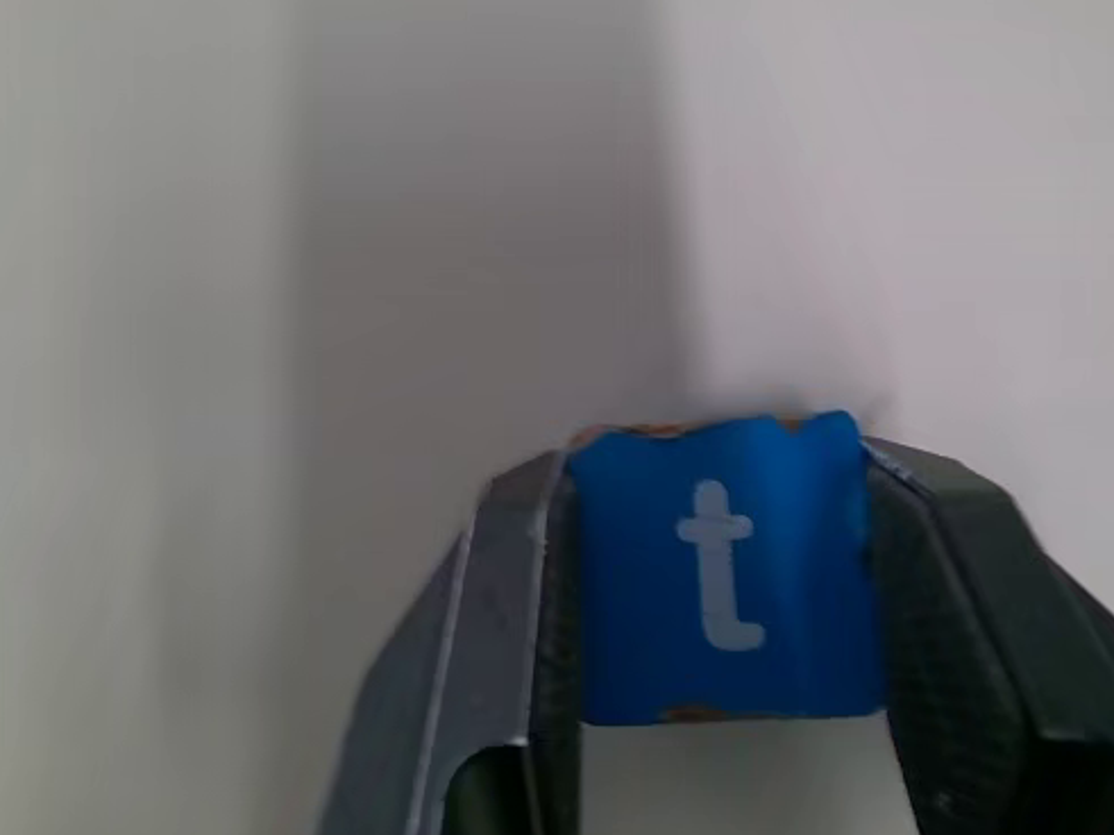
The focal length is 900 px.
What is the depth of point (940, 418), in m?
0.106
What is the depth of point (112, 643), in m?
0.105
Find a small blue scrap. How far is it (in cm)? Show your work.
Pixel: (727, 532)
Opposite edges: (718, 425), (734, 715)
Size in the image = √((734 − 718)² + (715 − 425)²) = 290 px
True size ≈ 2.9 cm
Distance = focal length × true size ÷ size in the image = 900 × 2.9 ÷ 290 = 9.0 cm
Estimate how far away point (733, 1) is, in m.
0.117
